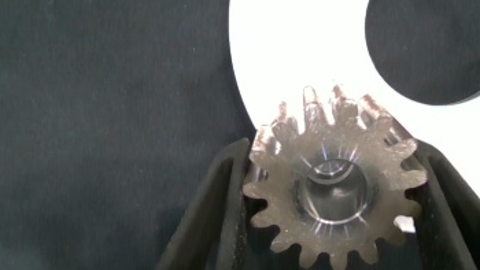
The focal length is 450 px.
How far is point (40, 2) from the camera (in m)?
0.149
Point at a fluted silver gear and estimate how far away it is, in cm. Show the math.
Pixel: (335, 172)
Edges: (317, 257), (353, 100)
Apparent span = √((353 - 317)² + (257 - 100)²) = 161 px
Actual span ≈ 3.8 cm
Distance from the camera = focal length · actual span / apparent span = 450 · 3.8 / 161 = 10.6 cm
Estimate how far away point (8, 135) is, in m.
0.158
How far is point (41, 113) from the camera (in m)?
0.156
